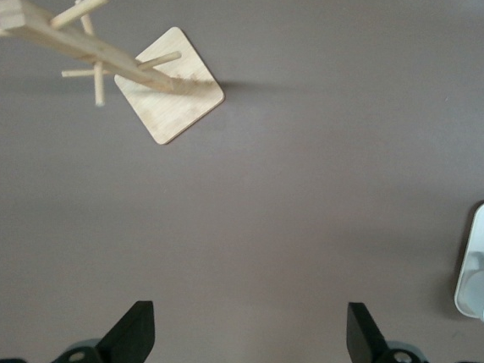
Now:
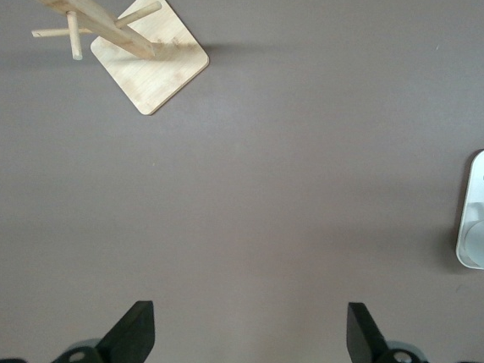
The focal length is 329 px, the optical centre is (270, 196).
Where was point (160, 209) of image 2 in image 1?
[168, 233]
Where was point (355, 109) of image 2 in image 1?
[362, 152]
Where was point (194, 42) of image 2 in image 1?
[211, 79]
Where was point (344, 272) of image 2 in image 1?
[342, 309]
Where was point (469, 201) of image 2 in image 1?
[470, 250]
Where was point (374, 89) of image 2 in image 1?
[382, 134]
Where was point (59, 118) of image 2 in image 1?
[80, 141]
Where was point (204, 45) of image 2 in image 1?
[221, 82]
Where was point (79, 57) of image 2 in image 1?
[101, 103]
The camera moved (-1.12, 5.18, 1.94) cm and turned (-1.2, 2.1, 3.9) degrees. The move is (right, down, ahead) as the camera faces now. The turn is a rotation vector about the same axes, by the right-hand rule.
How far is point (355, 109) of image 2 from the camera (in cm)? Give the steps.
In image 1: (362, 152)
Lens distortion: small
Corrected for the turn = (362, 152) rotated by (1.2, -2.1, -3.9) degrees = (346, 140)
Shift in y = 140 − 109 = 31 px
Pixels from centre = 140 − 196 = -56 px
Depth = (focal length × move down − pixels from centre × move ahead) ÷ shift = (329 × 5.18 − (-56) × 1.94) ÷ 31 = (1704.22 − (-108.64)) ÷ 31 = 1812.86 ÷ 31 = 58.5 cm
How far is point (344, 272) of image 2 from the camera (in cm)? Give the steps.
In image 1: (342, 309)
Lens distortion: small
Corrected for the turn = (342, 309) rotated by (1.2, -2.1, -3.9) degrees = (336, 296)
Shift in y = 296 − 272 = 24 px
Pixels from centre = 296 − 196 = 100 px
Depth = (focal length × move down − pixels from centre × move ahead) ÷ shift = (329 × 5.18 − 100 × 1.94) ÷ 24 = (1704.22 − 194) ÷ 24 = 1510.22 ÷ 24 = 62.9 cm
